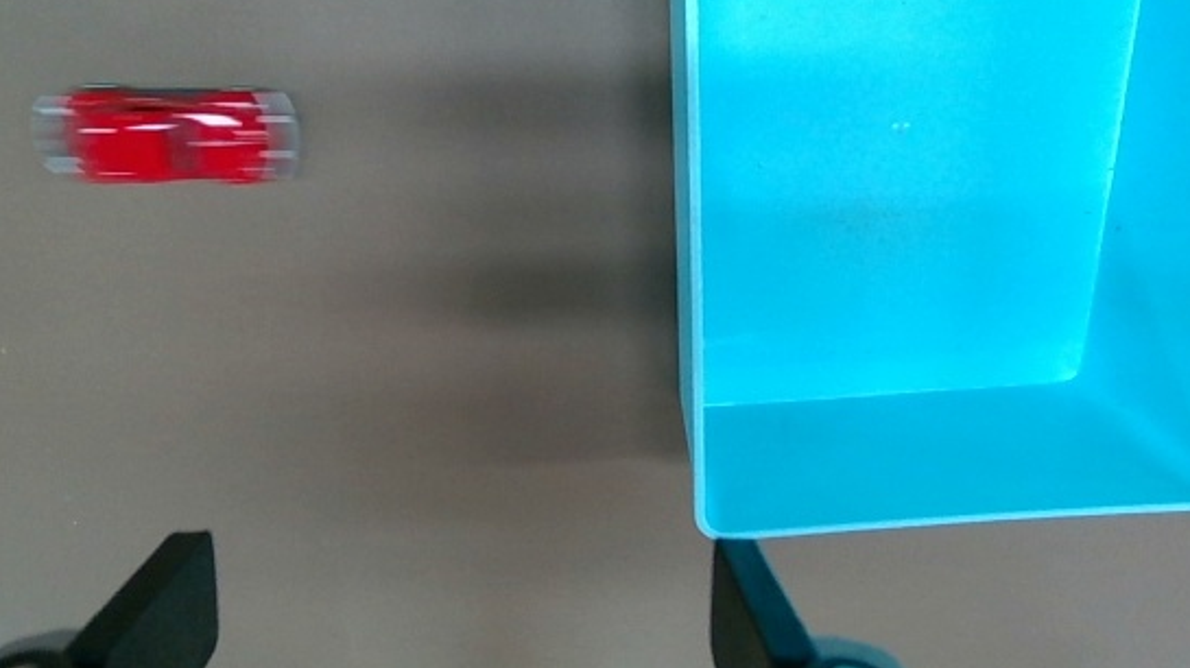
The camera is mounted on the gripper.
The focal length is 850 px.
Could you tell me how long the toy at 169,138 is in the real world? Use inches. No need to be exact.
About 5 in, I think.

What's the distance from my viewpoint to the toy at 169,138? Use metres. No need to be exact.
It's 0.41 m away.

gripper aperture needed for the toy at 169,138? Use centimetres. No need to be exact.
Around 4 cm, I'd say.

